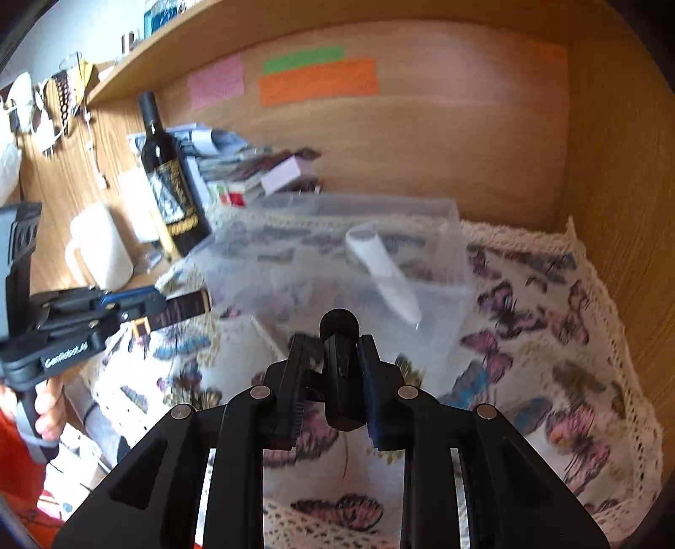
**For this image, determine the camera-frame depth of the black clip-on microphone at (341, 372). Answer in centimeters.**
9.9 centimeters

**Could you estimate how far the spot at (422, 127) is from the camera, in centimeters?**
32.8 centimeters

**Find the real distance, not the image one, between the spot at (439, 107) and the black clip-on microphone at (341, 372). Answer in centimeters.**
38.4 centimeters

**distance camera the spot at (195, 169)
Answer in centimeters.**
34.8 centimeters

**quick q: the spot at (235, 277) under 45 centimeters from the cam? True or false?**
true

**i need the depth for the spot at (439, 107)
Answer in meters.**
0.297 meters

